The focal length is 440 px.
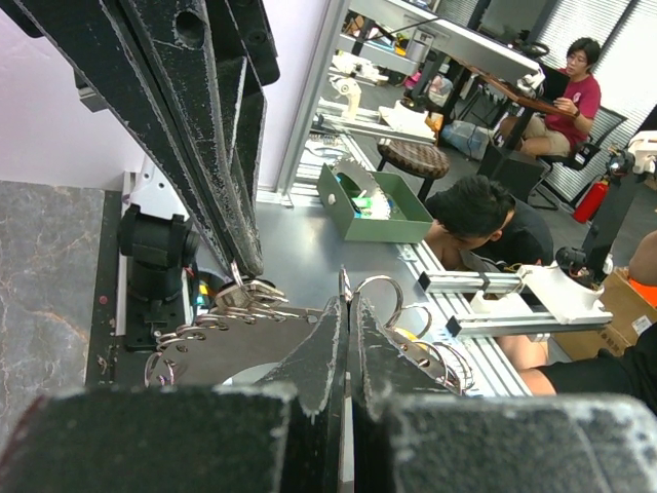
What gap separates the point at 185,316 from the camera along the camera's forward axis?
23.61 inches

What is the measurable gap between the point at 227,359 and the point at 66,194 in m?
0.69

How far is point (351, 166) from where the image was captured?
97.9cm

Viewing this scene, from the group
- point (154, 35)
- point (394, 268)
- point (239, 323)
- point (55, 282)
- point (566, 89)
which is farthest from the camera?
point (566, 89)

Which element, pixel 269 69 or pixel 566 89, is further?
pixel 566 89

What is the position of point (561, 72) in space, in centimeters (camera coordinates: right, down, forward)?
(164.4, -123.2, 301.9)

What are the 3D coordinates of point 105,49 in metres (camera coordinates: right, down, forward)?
(-0.060, -0.053, 0.122)

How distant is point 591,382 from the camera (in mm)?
831

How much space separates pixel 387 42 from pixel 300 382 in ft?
3.24

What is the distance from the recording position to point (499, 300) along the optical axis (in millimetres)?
846

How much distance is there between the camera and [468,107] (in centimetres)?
421.1

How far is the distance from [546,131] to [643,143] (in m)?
2.76

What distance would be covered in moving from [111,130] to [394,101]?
1004 millimetres

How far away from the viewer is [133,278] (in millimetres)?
578

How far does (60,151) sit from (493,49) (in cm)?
80.4

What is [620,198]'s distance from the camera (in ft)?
2.60

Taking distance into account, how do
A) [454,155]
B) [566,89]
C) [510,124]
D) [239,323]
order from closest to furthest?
[239,323]
[566,89]
[510,124]
[454,155]

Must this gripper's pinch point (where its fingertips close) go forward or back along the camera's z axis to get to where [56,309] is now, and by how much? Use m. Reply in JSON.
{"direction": "forward", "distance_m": 0.407}

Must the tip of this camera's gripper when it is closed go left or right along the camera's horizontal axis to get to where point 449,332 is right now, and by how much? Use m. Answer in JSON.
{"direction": "right", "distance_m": 0.199}

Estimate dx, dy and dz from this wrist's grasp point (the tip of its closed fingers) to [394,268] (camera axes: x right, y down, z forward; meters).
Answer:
(0.121, 0.023, 0.698)

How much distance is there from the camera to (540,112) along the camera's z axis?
123.05 inches

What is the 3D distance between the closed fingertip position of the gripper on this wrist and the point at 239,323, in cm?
4.1

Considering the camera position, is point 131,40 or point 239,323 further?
point 239,323

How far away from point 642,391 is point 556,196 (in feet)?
11.61

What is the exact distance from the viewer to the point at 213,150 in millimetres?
139

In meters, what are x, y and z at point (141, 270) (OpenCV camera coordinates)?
(-0.232, 0.030, 0.566)

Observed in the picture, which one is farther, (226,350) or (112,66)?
(226,350)
